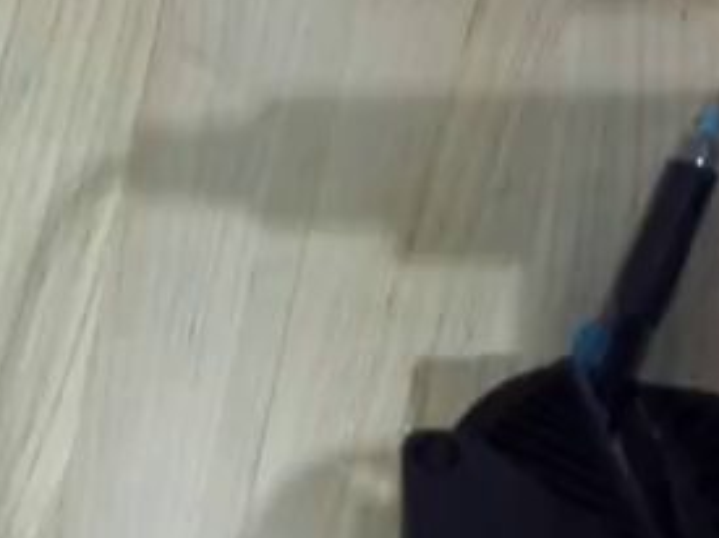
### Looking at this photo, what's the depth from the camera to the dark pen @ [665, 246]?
Approx. 20.2 cm.

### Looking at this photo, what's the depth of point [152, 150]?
Approx. 22.7 cm.

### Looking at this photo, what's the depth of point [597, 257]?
Approx. 20.9 cm.

